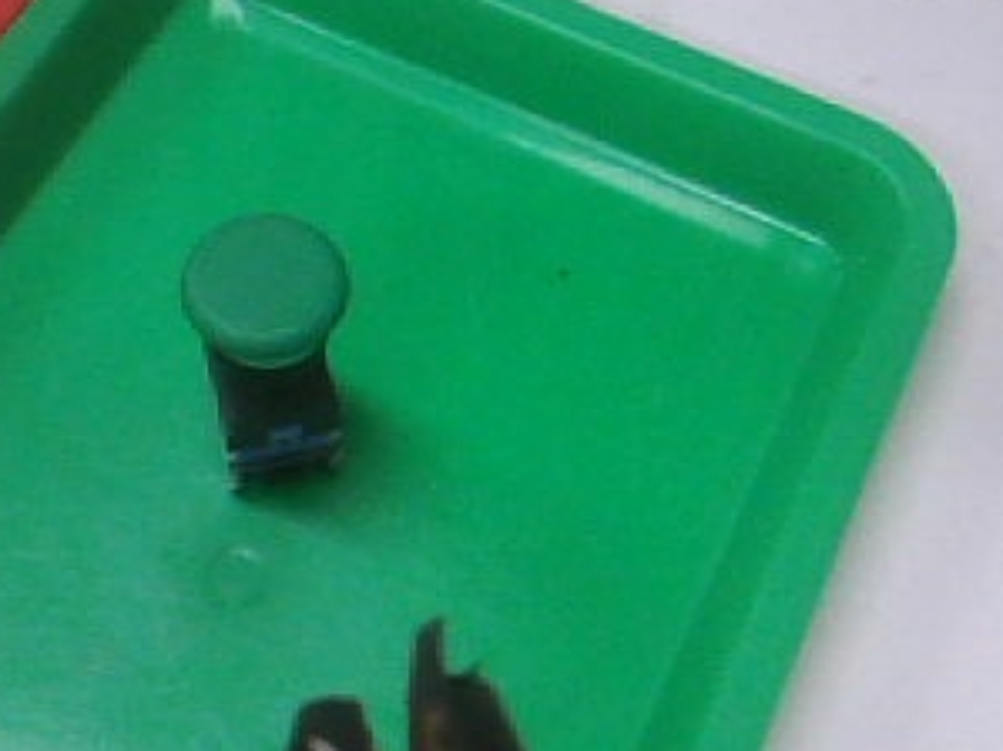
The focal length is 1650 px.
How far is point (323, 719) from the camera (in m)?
0.106
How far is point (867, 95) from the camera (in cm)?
50.5
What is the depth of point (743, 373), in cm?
45.3
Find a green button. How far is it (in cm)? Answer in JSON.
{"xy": [266, 283], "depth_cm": 36.9}
